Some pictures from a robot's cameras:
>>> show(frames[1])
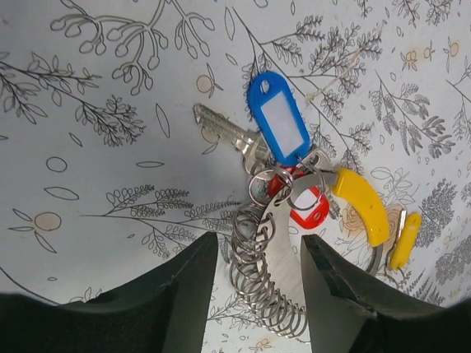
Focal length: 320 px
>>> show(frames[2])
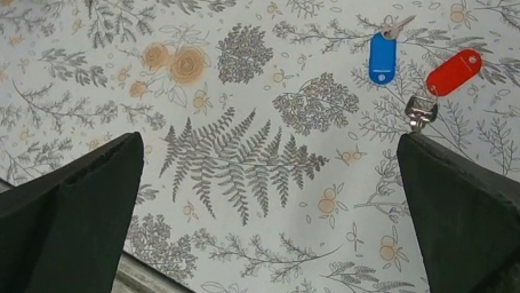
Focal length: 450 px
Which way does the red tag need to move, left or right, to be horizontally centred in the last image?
Left.

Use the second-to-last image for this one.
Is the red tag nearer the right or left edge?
Right.

